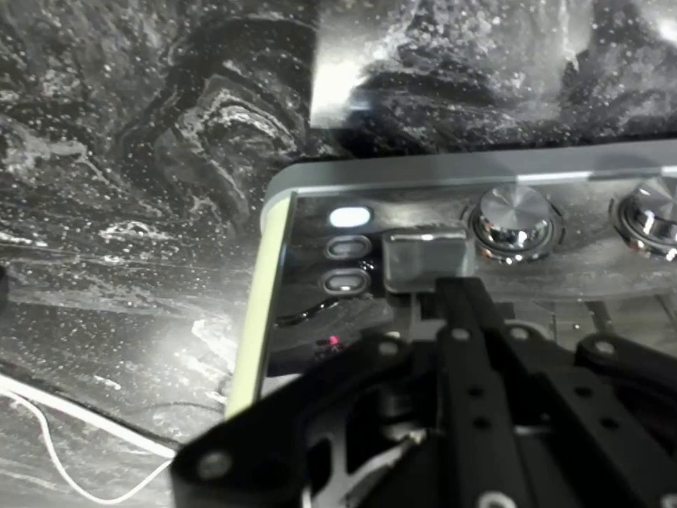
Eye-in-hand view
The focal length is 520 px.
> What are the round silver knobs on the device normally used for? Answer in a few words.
Turning to adjust settings
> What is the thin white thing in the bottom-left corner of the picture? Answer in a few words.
A white cable
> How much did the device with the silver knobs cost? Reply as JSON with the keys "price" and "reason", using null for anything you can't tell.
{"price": null, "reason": "The photo doesn't show what the device cost."}
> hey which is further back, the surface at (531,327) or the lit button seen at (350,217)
The lit button seen at (350,217)
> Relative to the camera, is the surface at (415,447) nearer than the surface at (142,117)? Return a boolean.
True
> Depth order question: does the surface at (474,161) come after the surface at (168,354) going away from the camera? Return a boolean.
False
